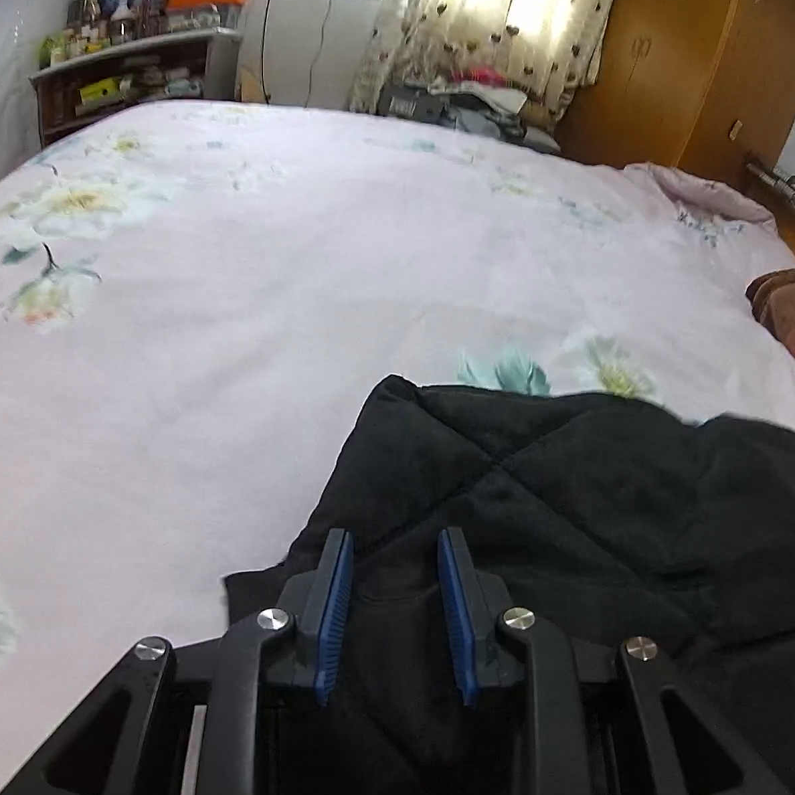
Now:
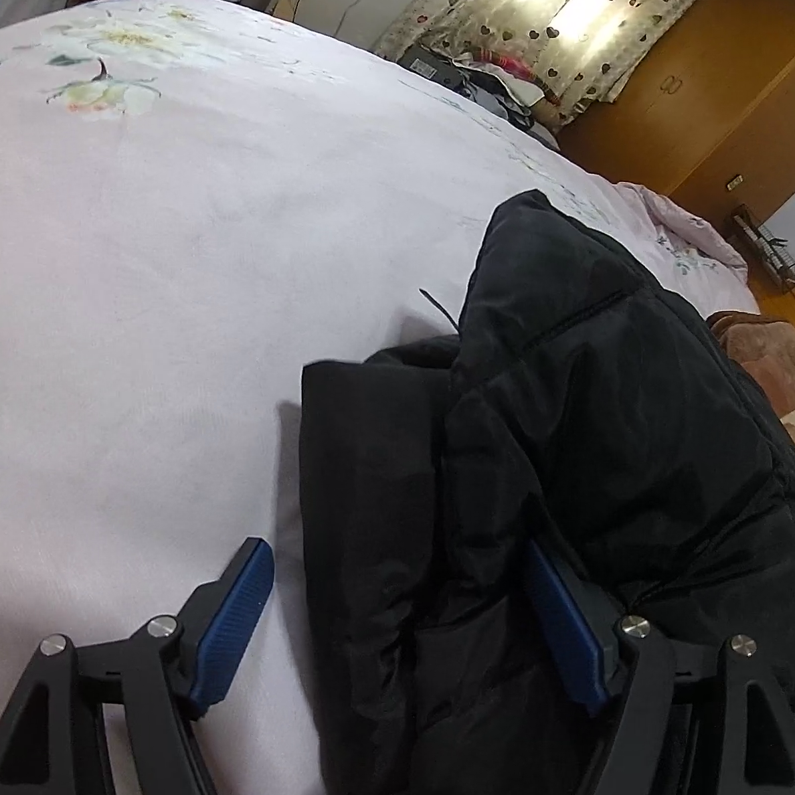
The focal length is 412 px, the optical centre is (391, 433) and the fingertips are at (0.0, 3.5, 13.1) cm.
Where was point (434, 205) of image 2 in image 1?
[387, 305]
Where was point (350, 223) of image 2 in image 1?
[283, 379]
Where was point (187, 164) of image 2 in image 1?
[129, 363]
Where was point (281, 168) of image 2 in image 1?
[218, 331]
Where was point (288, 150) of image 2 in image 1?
[225, 302]
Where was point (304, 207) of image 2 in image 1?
[241, 375]
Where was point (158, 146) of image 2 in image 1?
[104, 346]
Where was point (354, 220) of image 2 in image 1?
[287, 373]
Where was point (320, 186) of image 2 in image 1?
[254, 341]
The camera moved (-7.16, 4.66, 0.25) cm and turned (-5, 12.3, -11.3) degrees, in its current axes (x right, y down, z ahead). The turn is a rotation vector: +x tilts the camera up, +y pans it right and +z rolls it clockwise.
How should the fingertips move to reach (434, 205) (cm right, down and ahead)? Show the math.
In image 1: (387, 305)
Lens distortion: noticeable, but triangulation still works here
With the camera's turn undone = (387, 305) rotated by (5, -12.3, 11.3) degrees = (326, 254)
Parallax in x = 326 - 434 = -108 px
Pixels from centre = 326 - 391 = -65 px
Depth = (focal length * move right - pixels from centre * move ahead) / parallax = (412 * (-7.16) - (-65) * 0.25) / (-108) = (-2949.92 - (-16.25)) / (-108) = -2933.67 / (-108) = 27.2 cm
Right of the camera ~ 3.2 cm
Down from the camera ~ -17.0 cm
Offset = (right, down, depth) - fingertips = (3.2, -17.0, 27.2) - (0.0, 3.5, 13.1) = (3.2, -20.5, 14.1) cm
Between the fingers? no
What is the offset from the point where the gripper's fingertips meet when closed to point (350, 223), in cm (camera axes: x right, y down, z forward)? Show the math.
In image 1: (283, 379)
Lens distortion: noticeable, but triangulation still works here
With the camera's turn undone = (283, 379) rotated by (5, -12.3, 11.3) degrees = (197, 304)
Parallax in x = 197 - 350 = -153 px
Pixels from centre = 197 - 391 = -194 px
Depth = (focal length * move right - pixels from centre * move ahead) / parallax = (412 * (-7.16) - (-194) * 0.25) / (-153) = (-2949.92 - (-48.5)) / (-153) = -2901.42 / (-153) = 19.0 cm
Right of the camera ~ -2.1 cm
Down from the camera ~ -10.7 cm
Offset = (right, down, depth) - fingertips = (-2.1, -10.7, 19.0) - (0.0, 3.5, 13.1) = (-2.1, -14.2, 5.9) cm
Between the fingers? no
